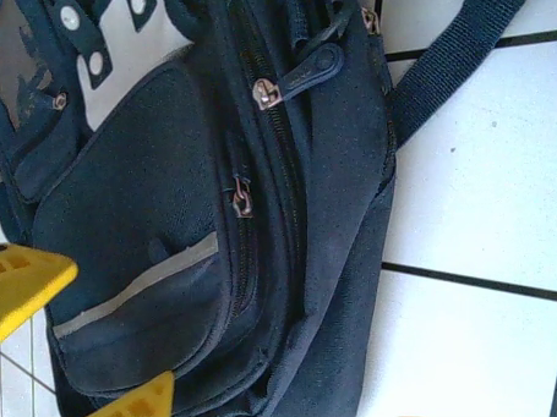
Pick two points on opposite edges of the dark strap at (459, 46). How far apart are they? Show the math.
True size: about 2.1 cm
Edge pixels: (440, 33), (481, 62)
Size in pixels = sqrt((481 - 440)^2 + (62 - 33)^2) = 50 px
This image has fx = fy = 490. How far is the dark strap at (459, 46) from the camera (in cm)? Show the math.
Distance = focal length * true size / size in pixels = 490 * 2.1 / 50 = 20.6 cm
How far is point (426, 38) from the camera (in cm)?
21.6
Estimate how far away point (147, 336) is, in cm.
27.0
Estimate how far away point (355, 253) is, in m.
0.221
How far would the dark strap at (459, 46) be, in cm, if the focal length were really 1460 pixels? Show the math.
Distance = focal length * true size / size in pixels = 1460 * 2.1 / 50 = 61.3 cm
